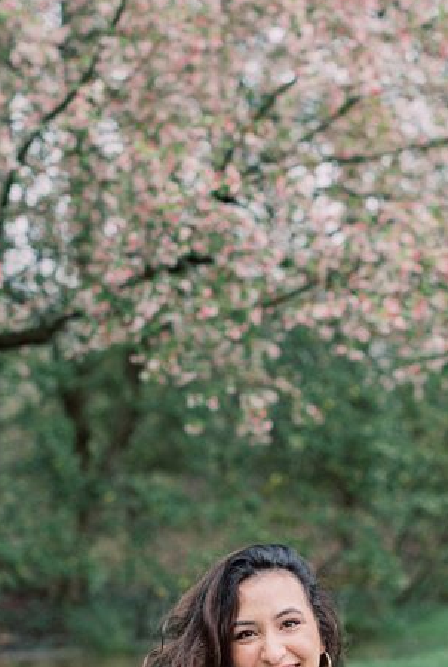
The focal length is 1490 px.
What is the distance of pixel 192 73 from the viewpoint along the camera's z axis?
5.59m

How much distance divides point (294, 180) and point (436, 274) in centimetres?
63

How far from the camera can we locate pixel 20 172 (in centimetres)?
586

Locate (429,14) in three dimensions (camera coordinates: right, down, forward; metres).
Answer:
(0.76, -1.17, 5.55)

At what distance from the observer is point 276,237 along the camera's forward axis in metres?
5.58

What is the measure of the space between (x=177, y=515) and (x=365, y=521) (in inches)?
50.5

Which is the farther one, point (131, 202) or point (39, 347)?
point (39, 347)

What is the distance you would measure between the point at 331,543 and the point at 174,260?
3980 millimetres

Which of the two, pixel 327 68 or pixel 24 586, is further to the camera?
pixel 24 586

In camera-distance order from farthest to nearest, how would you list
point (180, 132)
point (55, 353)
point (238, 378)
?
point (55, 353) > point (238, 378) > point (180, 132)

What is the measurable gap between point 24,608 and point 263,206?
14.1 feet

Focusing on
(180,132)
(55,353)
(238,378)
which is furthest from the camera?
(55,353)

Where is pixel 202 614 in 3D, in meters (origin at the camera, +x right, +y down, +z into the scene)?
(-0.04, 0.51, 2.70)

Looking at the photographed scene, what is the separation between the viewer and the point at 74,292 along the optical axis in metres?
6.12

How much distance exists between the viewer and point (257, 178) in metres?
5.53

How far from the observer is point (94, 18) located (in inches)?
226

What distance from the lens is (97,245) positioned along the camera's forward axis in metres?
5.85

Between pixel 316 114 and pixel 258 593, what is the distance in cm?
358

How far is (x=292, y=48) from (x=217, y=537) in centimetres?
364

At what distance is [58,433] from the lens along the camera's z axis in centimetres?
852

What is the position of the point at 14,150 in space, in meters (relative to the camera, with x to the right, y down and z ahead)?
(-0.75, -0.65, 5.46)

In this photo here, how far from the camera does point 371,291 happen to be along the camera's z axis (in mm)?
5457

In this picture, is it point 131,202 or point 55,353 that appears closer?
point 131,202
